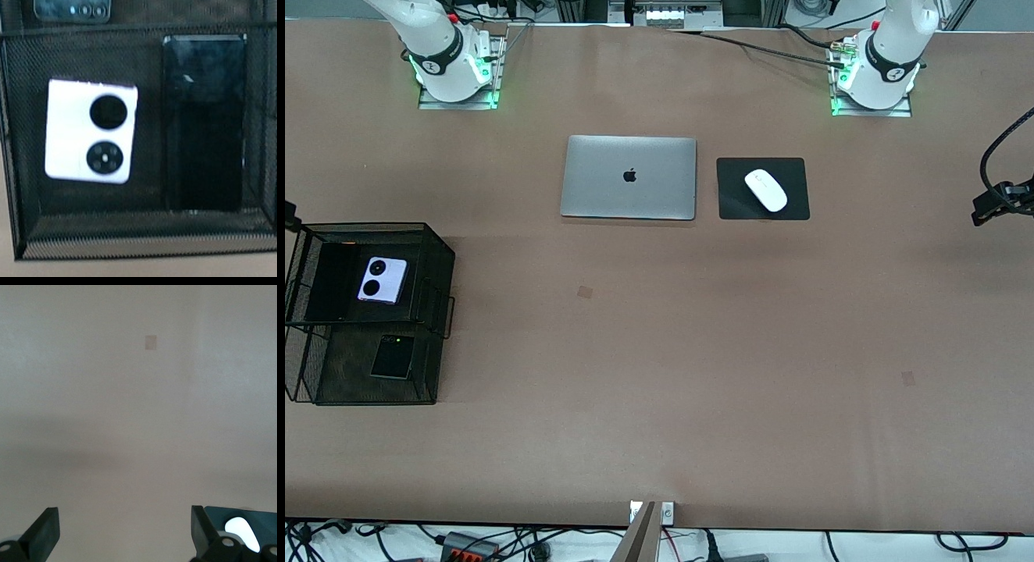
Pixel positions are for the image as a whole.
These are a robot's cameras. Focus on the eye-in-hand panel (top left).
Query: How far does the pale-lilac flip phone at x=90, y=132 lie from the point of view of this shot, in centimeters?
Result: 38.2 centimeters
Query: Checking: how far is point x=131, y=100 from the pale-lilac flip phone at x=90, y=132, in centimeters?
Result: 4.4 centimeters
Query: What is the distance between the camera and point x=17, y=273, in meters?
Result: 0.572 meters
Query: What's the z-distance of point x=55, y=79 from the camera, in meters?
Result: 0.397 meters
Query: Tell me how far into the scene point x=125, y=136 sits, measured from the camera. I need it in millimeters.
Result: 383 millimeters
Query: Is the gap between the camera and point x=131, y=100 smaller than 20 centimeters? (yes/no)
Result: No
